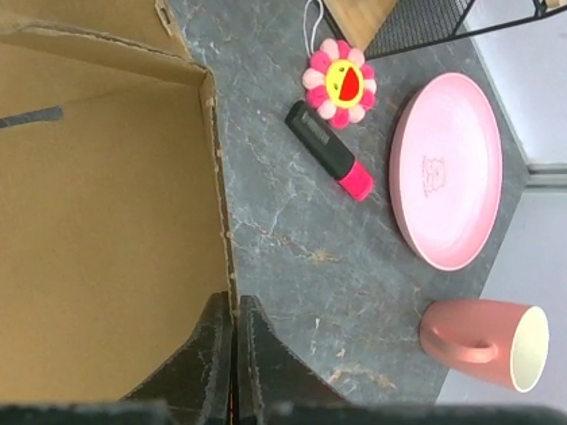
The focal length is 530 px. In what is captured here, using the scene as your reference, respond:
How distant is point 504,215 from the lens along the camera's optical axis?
69.3cm

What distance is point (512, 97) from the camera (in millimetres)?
698

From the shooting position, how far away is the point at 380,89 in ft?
1.65

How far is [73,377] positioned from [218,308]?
105 mm

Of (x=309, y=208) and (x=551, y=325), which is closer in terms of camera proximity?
(x=309, y=208)

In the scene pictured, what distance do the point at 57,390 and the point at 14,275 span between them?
5.0cm

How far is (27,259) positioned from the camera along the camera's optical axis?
202mm

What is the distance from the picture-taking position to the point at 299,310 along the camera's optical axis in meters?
0.44

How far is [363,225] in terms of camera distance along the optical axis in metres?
0.49

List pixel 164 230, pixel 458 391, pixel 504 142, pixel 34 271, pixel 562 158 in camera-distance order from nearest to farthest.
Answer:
pixel 164 230, pixel 34 271, pixel 458 391, pixel 504 142, pixel 562 158

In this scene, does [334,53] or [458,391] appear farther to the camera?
[458,391]

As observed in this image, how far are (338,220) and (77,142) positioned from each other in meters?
0.31

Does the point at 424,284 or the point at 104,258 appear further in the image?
the point at 424,284

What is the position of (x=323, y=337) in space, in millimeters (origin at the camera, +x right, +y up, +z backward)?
(34, -110, -462)

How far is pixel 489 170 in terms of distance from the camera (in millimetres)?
612

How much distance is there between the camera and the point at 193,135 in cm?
16.3

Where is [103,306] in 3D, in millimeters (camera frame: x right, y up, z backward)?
(-66, -35, -189)

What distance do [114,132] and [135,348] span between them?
0.250 feet

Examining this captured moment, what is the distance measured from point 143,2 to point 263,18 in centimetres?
26.7

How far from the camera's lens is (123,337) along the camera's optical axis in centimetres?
18.6

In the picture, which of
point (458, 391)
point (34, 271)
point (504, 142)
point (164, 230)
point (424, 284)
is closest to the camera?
point (164, 230)

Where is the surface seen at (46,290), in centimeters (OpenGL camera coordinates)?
(-9.3, -3.1, -20.0)

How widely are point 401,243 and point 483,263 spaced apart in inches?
7.14
